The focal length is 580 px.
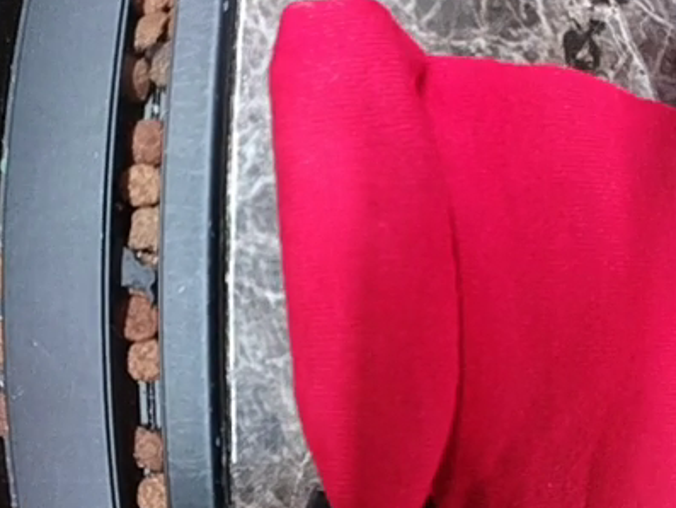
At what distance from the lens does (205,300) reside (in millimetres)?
91

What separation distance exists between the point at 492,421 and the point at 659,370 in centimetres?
3.1

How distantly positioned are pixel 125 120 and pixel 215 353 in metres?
0.043

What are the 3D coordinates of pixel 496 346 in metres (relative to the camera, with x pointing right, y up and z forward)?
(0.024, -0.014, 0.086)

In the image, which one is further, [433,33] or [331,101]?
[433,33]

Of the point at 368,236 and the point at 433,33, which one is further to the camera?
the point at 433,33

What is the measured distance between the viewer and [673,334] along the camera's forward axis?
8.6cm

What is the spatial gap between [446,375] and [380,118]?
36mm

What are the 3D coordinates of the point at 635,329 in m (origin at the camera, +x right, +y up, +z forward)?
(0.049, -0.012, 0.086)

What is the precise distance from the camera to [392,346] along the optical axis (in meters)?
0.073

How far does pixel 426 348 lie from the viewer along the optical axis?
0.077 m

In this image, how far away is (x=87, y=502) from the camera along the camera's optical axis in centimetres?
8.8

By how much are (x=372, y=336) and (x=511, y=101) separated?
0.046 metres

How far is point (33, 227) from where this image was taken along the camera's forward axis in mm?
91

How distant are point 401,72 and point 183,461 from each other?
0.069m

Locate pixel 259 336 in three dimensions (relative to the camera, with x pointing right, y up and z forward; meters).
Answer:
(-0.012, -0.013, 0.091)

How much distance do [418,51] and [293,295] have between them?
4.3 centimetres

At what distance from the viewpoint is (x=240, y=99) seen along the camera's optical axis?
0.305 feet

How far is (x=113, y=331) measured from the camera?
0.300 ft

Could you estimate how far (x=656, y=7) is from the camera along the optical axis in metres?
0.096

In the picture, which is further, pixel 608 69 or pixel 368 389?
pixel 608 69
